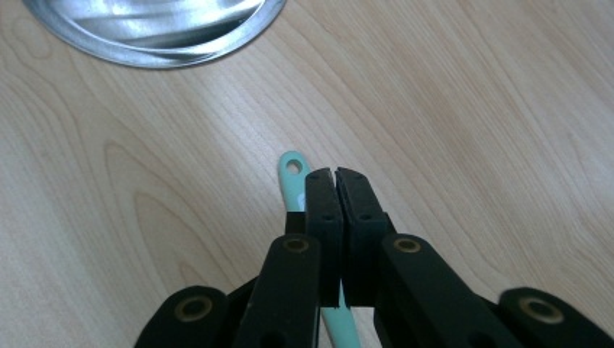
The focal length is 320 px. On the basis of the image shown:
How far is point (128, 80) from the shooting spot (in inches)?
6.19

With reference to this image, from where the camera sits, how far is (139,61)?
0.158 metres

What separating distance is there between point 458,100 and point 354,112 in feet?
0.216

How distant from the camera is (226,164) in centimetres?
15.7

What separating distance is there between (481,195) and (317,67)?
0.117 metres

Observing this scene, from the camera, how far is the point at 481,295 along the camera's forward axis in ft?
0.542

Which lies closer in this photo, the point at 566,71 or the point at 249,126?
the point at 249,126

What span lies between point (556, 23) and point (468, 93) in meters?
0.091

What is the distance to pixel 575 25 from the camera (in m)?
0.213

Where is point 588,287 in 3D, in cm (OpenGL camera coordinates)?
(15.8, -6.4, -17.6)

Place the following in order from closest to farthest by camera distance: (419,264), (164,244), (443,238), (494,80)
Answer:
(419,264) < (164,244) < (443,238) < (494,80)

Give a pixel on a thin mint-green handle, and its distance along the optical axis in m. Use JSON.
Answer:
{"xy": [294, 177], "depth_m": 0.159}

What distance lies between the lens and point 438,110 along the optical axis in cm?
18.3

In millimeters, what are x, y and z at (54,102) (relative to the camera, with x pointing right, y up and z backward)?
(-121, 34, -149)

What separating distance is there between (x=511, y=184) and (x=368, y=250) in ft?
0.485

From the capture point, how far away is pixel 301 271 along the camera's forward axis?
6.2 centimetres

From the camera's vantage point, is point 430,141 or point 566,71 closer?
point 430,141

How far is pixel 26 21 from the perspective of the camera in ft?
0.507
